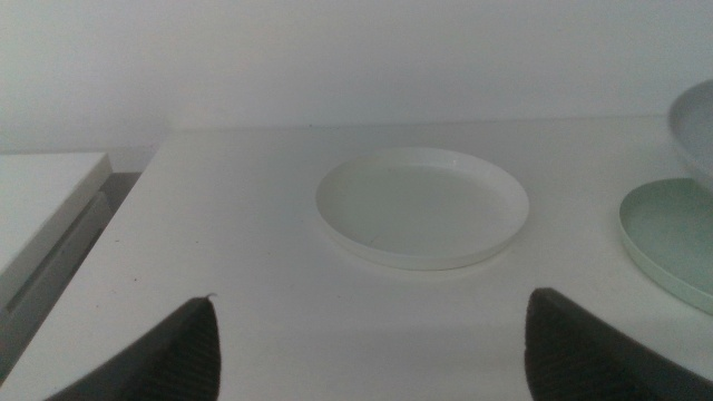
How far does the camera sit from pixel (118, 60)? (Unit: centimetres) approx. 57.0 centimeters
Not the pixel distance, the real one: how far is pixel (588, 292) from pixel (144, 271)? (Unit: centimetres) approx. 33.0 centimeters
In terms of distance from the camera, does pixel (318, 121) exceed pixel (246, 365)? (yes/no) yes
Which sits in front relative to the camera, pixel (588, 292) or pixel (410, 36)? pixel (588, 292)
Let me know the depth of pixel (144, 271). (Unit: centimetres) approx. 39.0 centimeters
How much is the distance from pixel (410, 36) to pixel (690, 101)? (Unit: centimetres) approx. 28.8 centimeters
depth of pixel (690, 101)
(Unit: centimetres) approx. 39.8 centimeters
